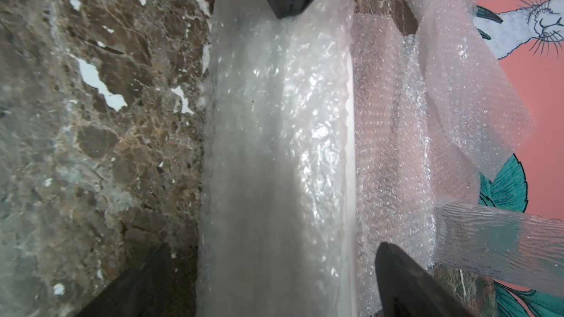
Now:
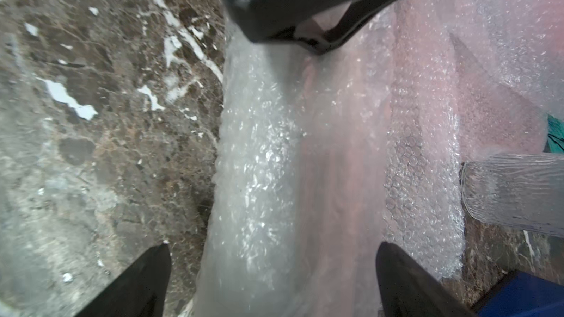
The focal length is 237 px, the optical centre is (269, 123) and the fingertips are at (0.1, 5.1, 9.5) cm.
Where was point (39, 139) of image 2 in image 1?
[59, 122]
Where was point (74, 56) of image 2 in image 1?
[114, 41]
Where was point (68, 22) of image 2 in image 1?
[114, 5]
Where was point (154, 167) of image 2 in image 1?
[175, 173]
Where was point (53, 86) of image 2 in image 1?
[85, 67]
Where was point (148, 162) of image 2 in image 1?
[170, 166]
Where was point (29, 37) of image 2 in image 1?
[70, 10]
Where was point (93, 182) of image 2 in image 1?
[109, 180]
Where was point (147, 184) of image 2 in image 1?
[164, 190]
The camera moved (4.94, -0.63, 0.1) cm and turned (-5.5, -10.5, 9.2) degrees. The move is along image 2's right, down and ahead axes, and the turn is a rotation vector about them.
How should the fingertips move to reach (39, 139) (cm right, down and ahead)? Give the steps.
Same point in image 1: (59, 122)
Lens distortion: small
Without the rotation = (59, 122) rotated by (5.5, 10.5, -9.2) degrees = (127, 127)
Disparity in x = 127 - 39 = 88 px
Pixels from centre = 127 - 269 = -142 px
Depth = (focal length * move right - pixels from centre * move ahead) / disparity = (237 * 4.94 - (-142) * 0.1) / 88 = (1170.78 - (-14.2)) / 88 = 1184.98 / 88 = 13.5 cm
Right of the camera = (x - centre x) * depth / focal length = (39 - 269) * 13.5 / 237 = -13.1 cm
Down from the camera = (y - centre y) * depth / focal length = (139 - 123) * 13.5 / 237 = 0.9 cm
From the fingertips = (right, down, depth) - fingertips = (-13.1, 0.9, 13.5) - (0.1, 5.1, 9.5) = (-13.2, -4.2, 4.0) cm
Between the fingers? no
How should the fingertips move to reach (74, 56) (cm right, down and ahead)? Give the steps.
Same point in image 1: (114, 41)
Lens distortion: small
Without the rotation = (114, 41) rotated by (5.5, 10.5, -9.2) degrees = (154, 45)
Disparity in x = 154 - 74 = 80 px
Pixels from centre = 154 - 269 = -115 px
Depth = (focal length * move right - pixels from centre * move ahead) / disparity = (237 * 4.94 - (-115) * 0.1) / 80 = (1170.78 - (-11.5)) / 80 = 1182.28 / 80 = 14.8 cm
Right of the camera: about -12.2 cm
Down from the camera: about -3.9 cm
From the fingertips = (right, down, depth) - fingertips = (-12.2, -3.9, 14.8) - (0.1, 5.1, 9.5) = (-12.3, -9.0, 5.3) cm
Between the fingers? no
